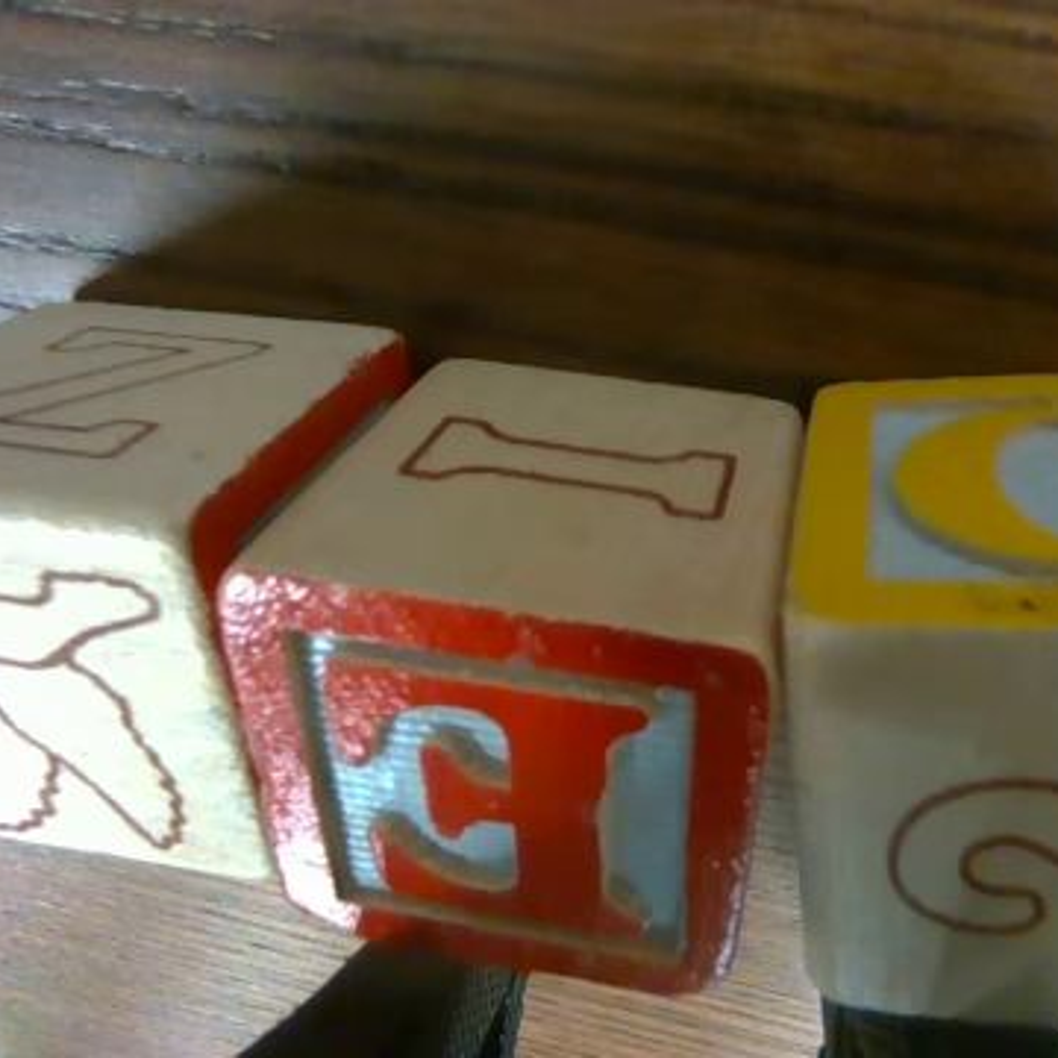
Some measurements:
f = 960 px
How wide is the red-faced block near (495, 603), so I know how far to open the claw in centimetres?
Around 3.0 cm.
